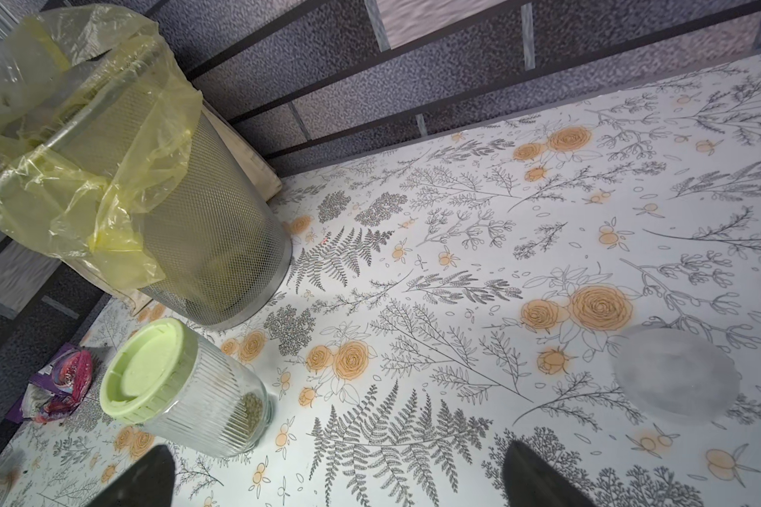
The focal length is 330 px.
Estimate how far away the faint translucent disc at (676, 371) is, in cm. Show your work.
True size ≈ 6.2 cm
Endpoints: (666, 422), (685, 331)
Size in pixels = √((685 - 666)² + (422 - 331)²) = 93 px
Depth = focal length · true size / size in pixels = 330 · 6.2 / 93 = 22.0 cm
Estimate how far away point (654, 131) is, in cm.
33.1
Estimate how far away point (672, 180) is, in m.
0.296
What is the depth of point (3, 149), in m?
0.368
